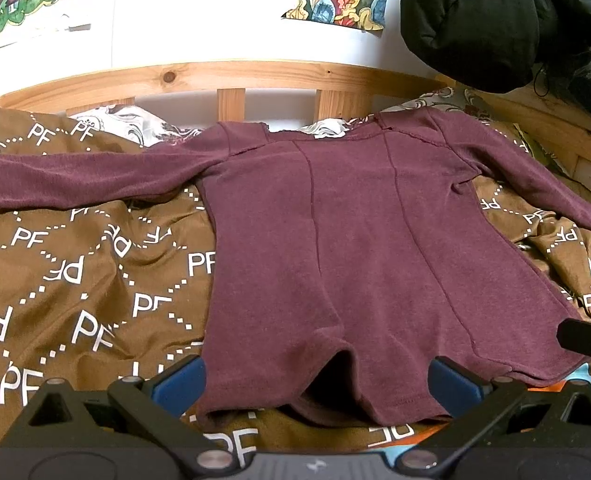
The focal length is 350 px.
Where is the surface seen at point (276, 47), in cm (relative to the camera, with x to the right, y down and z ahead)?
(-4.1, -37.5, 60.3)

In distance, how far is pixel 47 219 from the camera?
0.28 metres

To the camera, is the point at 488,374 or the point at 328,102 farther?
the point at 328,102

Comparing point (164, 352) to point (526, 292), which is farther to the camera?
point (526, 292)

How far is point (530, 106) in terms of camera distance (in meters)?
0.57

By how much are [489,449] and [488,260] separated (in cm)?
34.8

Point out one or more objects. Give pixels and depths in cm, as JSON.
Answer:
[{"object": "black puffy jacket", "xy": [548, 19], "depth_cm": 33.9}, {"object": "brown blanket", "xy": [57, 277], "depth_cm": 21.7}, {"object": "wooden bed rail", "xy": [229, 76], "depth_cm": 54.0}]

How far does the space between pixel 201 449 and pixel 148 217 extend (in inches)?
13.63

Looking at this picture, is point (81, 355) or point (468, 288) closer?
point (81, 355)

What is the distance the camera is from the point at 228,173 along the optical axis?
0.41m

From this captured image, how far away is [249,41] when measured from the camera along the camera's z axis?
1.897ft

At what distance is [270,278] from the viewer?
0.30 m

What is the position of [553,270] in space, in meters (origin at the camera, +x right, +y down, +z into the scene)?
(0.311, 0.029, 0.336)

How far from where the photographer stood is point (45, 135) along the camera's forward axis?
0.34 metres

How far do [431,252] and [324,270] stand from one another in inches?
5.06

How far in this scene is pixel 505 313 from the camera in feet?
0.96

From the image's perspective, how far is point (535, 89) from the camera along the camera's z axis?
50.0 cm

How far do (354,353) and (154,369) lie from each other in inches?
5.15
